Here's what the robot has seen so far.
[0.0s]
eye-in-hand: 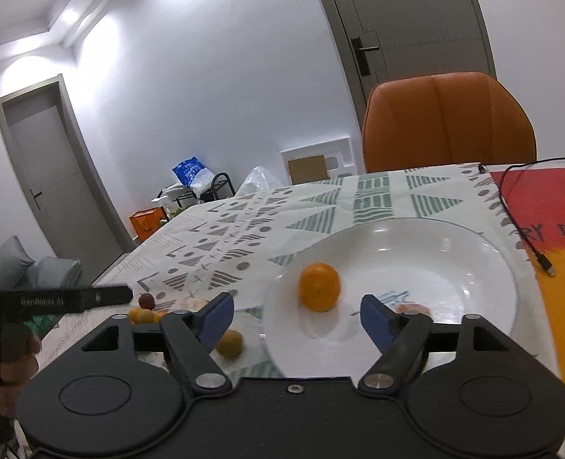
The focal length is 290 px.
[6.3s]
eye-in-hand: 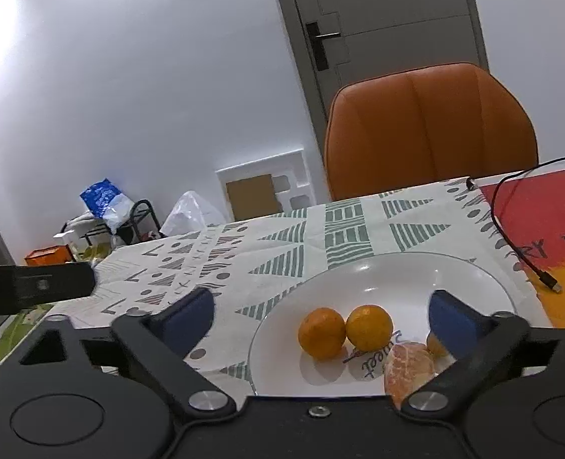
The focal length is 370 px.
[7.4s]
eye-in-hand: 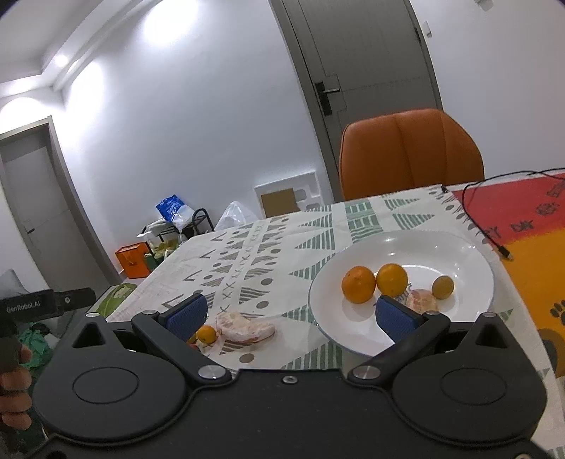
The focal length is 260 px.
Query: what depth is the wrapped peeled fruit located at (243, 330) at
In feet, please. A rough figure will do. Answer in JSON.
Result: {"value_ft": 1}
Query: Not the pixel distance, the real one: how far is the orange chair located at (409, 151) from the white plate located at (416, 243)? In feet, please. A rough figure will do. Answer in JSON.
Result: {"value_ft": 2}
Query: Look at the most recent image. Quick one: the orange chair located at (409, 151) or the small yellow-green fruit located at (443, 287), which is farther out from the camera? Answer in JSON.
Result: {"value": "orange chair"}
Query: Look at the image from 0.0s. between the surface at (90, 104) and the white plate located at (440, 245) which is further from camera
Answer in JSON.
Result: {"value": "surface at (90, 104)"}
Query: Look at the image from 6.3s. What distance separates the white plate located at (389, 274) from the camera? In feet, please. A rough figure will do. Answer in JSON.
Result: {"value_ft": 1}
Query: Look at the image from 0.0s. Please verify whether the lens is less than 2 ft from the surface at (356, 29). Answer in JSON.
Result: {"value": false}
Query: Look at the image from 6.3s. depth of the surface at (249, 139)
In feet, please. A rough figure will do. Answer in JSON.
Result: {"value_ft": 6}
